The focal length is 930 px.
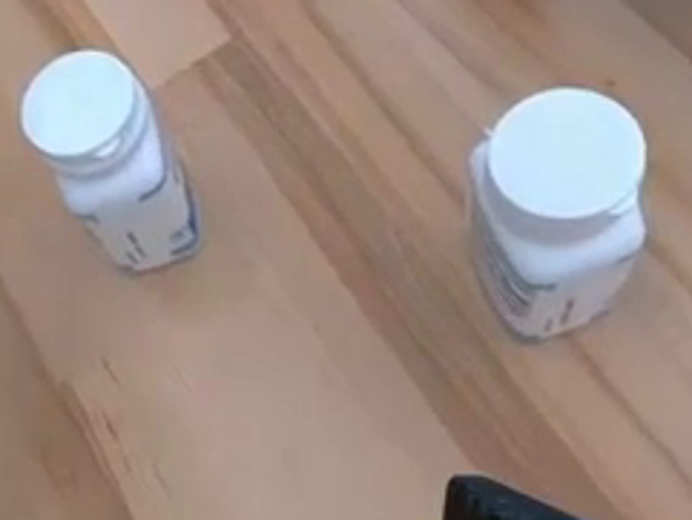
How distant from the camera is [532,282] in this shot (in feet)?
0.95

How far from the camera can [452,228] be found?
355 millimetres

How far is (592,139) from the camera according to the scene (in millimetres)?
269

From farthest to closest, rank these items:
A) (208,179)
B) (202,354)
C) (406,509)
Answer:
(208,179) → (202,354) → (406,509)

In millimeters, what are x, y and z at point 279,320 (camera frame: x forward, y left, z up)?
(347, 25, -22)

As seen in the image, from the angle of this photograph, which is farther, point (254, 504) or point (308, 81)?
point (308, 81)

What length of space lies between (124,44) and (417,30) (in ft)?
0.40

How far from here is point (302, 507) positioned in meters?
0.32

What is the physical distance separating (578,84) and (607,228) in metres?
0.11

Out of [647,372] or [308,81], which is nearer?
[647,372]

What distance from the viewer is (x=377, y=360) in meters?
0.34

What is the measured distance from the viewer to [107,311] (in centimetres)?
35.5

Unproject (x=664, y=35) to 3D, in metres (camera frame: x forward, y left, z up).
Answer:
(0.377, -0.110, 0.079)

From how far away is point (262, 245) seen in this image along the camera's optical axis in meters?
0.36

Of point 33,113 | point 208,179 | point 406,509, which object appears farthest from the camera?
point 208,179

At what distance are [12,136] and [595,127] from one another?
242 mm

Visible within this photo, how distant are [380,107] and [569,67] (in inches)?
2.70

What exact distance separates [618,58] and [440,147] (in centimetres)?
7.0

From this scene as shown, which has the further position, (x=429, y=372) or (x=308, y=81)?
(x=308, y=81)

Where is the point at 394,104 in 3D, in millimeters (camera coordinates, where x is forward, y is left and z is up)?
(378, -16, 59)

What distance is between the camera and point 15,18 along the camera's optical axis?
41.7 cm

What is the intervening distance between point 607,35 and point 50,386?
0.24 meters

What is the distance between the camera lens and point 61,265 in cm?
36.5
